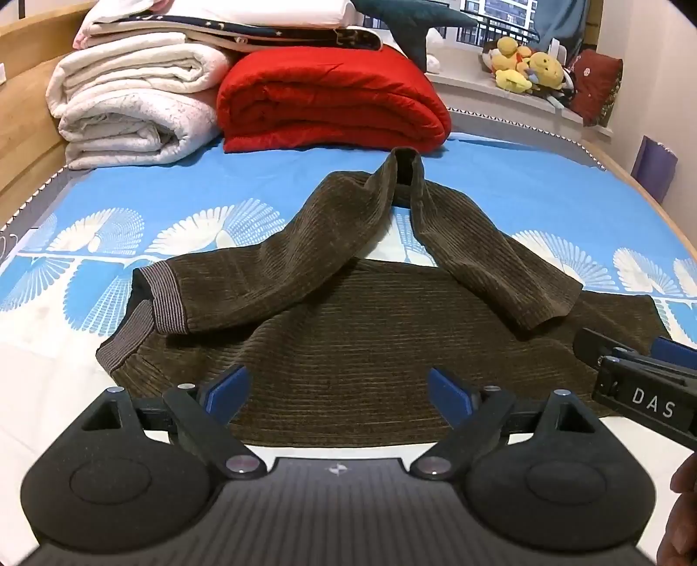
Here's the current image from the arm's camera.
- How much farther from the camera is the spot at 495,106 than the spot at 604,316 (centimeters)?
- The spot at 495,106 is farther by 64.1 centimetres.
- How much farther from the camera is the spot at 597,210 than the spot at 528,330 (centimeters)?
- The spot at 597,210 is farther by 29.1 centimetres.
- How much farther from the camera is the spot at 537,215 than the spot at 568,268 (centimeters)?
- The spot at 537,215 is farther by 11.4 centimetres.
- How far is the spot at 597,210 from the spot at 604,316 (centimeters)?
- Best guess: 45.0 centimetres.
